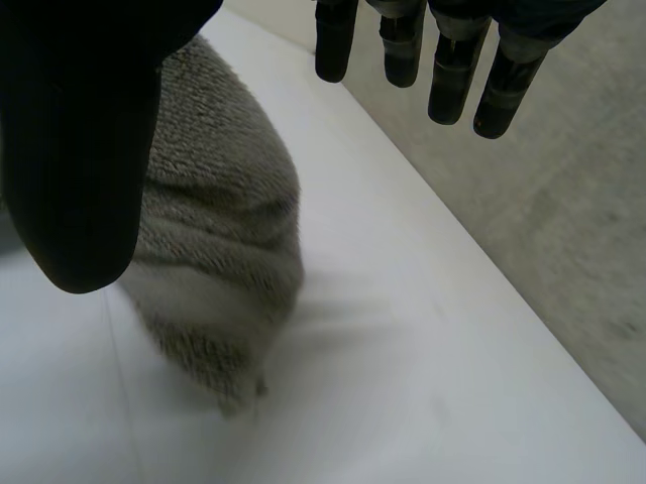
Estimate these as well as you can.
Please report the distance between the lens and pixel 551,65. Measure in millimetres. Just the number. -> 561
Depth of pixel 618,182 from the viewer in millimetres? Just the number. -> 498
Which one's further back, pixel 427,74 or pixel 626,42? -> pixel 427,74
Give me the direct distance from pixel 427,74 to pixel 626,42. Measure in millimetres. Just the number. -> 287
